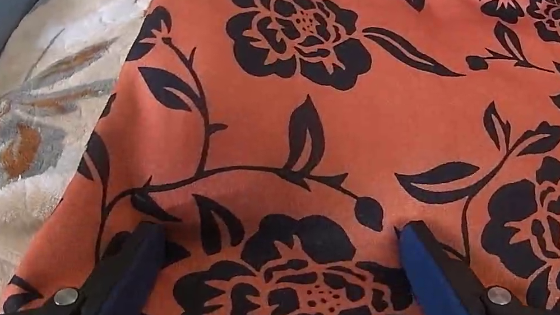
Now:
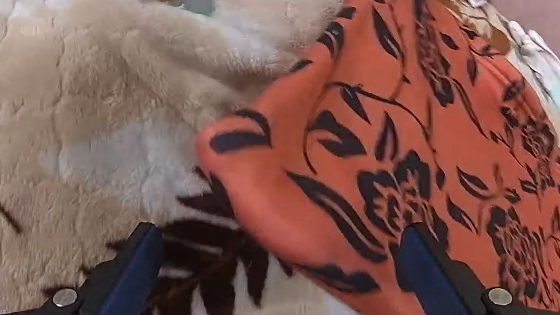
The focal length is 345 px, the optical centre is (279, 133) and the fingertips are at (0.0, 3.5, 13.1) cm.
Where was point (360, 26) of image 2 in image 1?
[126, 109]
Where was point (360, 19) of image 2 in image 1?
[122, 101]
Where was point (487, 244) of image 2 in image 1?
[494, 275]
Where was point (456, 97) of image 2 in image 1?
[377, 53]
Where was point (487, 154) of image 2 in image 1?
[466, 104]
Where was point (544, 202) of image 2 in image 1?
out of view
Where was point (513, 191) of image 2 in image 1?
[542, 127]
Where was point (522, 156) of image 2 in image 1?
[544, 56]
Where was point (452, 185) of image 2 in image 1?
[396, 207]
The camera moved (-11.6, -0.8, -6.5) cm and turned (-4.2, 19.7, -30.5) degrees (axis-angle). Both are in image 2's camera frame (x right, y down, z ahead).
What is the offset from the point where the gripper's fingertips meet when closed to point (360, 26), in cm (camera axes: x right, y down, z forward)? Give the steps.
In image 1: (126, 109)
Lens distortion: large, but it has little effect on this depth
Corrected for the turn = (126, 109) rotated by (4.2, -19.7, 30.5) degrees = (7, -55)
Disparity in x = 7 - 360 = -353 px
Pixels from centre = 7 - 279 = -272 px
Depth = (focal length · move right - pixels from centre · move ahead) / disparity = (345 · (-11.6) - (-272) · (-6.5)) / (-353) = (-4002 - 1768) / (-353) = -5770 / (-353) = 16.3 cm
Right of the camera ≈ 4.1 cm
Down from the camera ≈ -5.4 cm
Offset = (right, down, depth) - fingertips = (4.1, -5.4, 16.3) - (0.0, 3.5, 13.1) = (4.1, -8.9, 3.2) cm
Is that point where the fingertips would close? no
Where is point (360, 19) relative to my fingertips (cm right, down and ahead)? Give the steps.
In image 1: (122, 101)
Lens distortion: large, but it has little effect on this depth
Corrected for the turn = (122, 101) rotated by (4.2, -19.7, 30.5) degrees = (7, -67)
Disparity in x = 7 - 360 = -353 px
Pixels from centre = 7 - 279 = -272 px
Depth = (focal length · move right - pixels from centre · move ahead) / disparity = (345 · (-11.6) - (-272) · (-6.5)) / (-353) = (-4002 - 1768) / (-353) = -5770 / (-353) = 16.3 cm
Right of the camera ≈ 4.1 cm
Down from the camera ≈ -5.8 cm
Offset = (right, down, depth) - fingertips = (4.1, -5.8, 16.3) - (0.0, 3.5, 13.1) = (4.1, -9.3, 3.2) cm
Is that point where the fingertips would close? no
